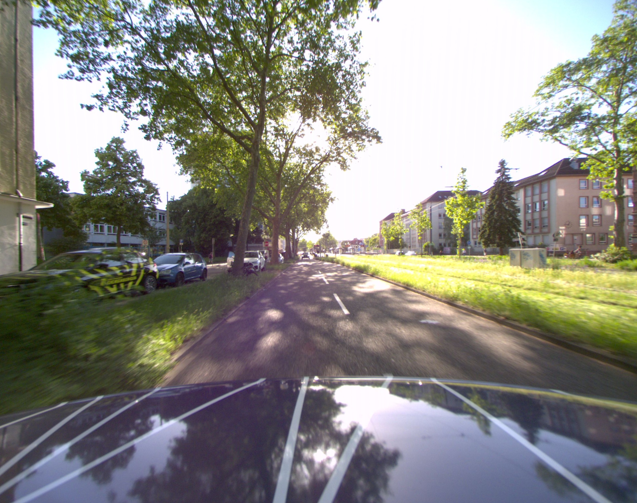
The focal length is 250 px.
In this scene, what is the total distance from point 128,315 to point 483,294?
31.7 ft

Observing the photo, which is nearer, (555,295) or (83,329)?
(83,329)

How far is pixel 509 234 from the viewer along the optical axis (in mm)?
46394

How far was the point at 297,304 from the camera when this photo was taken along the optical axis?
781 centimetres

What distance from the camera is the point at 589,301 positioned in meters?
7.10

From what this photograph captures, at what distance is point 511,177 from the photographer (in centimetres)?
4645

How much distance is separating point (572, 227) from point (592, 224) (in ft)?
11.8

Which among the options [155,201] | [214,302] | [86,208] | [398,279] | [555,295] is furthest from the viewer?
[155,201]

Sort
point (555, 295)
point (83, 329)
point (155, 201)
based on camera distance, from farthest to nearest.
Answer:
1. point (155, 201)
2. point (555, 295)
3. point (83, 329)

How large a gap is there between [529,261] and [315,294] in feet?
41.5

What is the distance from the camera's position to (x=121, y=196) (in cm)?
2414

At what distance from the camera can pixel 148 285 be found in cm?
797

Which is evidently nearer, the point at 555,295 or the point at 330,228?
the point at 555,295

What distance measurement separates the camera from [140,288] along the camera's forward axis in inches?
296

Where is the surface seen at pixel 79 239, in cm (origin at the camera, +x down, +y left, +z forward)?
(-162, 3222, 3151)

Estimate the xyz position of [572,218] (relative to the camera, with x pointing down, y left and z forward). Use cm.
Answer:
(-579, -4467, 4616)

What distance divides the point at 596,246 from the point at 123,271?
67.4 meters

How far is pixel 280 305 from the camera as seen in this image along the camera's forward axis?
7738mm

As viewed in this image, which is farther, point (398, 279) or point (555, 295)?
point (398, 279)

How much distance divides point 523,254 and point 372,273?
8.35 metres

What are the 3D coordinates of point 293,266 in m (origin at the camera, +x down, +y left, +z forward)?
(1.76, 2.92, 27.42)

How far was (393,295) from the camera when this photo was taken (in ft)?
29.7

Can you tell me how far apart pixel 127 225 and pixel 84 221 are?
3807 millimetres
